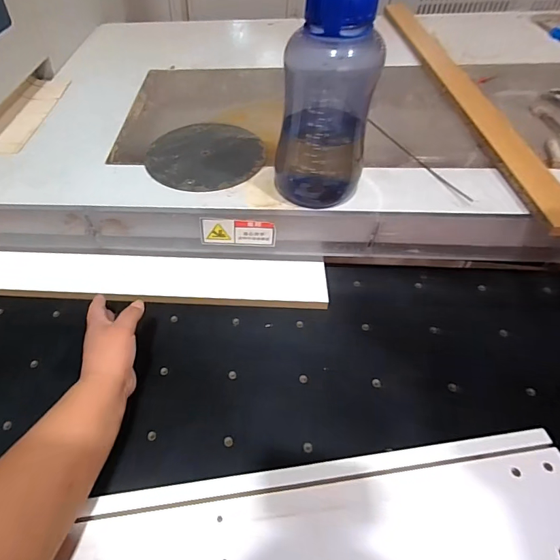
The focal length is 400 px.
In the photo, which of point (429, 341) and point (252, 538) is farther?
point (429, 341)

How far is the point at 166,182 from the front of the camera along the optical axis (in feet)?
1.77

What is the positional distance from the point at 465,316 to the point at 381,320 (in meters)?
0.10

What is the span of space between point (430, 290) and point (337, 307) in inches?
5.33

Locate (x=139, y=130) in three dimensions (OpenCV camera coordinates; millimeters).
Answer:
(-231, -246, 618)

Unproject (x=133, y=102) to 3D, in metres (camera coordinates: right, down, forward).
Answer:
(-0.267, -0.323, 0.675)

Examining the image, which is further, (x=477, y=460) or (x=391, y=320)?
(x=391, y=320)

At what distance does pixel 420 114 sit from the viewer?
27.65 inches

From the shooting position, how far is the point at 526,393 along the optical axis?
506 mm

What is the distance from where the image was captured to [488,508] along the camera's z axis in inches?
16.32

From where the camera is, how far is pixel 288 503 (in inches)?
15.32

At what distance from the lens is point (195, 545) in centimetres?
36.8

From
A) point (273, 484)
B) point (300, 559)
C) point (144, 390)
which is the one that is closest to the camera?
point (300, 559)

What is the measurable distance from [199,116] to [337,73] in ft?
1.04

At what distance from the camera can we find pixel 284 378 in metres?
0.49

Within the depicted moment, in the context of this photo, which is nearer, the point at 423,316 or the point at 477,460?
the point at 477,460

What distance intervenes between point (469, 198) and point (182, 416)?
437mm

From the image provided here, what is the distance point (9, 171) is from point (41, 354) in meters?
0.29

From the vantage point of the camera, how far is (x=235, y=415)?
18.13 inches

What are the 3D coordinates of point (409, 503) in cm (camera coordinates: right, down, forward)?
(11.2, 20.0, 40.5)

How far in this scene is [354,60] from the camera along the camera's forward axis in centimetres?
41.1

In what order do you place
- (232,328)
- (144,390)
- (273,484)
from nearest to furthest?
(273,484) → (144,390) → (232,328)

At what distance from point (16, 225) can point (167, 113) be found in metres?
0.31
